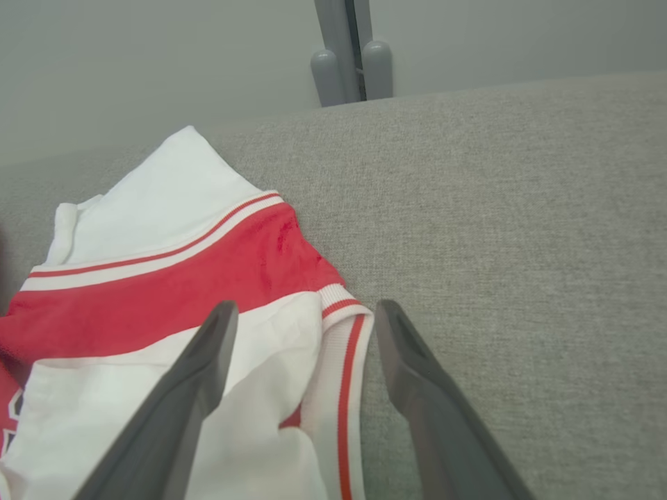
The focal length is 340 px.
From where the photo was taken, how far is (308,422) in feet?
0.366

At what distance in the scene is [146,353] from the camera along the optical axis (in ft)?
0.462

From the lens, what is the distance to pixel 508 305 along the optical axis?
0.134 m

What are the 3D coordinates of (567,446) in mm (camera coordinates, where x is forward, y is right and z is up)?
(106, 73, -61)

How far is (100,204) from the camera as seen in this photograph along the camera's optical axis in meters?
0.209

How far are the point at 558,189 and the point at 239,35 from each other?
0.466m

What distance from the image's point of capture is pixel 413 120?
21.2 cm

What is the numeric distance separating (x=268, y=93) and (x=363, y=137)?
392 millimetres

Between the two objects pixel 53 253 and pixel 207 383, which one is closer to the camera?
pixel 207 383

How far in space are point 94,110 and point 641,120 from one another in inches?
28.95

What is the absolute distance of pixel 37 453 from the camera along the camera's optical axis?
0.109 meters

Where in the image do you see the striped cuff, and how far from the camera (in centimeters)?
(344, 339), 13.2 centimeters

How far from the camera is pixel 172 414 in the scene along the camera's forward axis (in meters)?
0.062

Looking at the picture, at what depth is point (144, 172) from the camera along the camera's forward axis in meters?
0.212

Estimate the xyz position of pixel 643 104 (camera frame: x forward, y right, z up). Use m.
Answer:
(0.185, 0.155, 0.073)

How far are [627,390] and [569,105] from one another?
0.150 meters

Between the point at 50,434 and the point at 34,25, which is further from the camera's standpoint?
the point at 34,25

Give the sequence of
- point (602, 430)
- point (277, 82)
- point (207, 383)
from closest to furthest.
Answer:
point (207, 383) < point (602, 430) < point (277, 82)
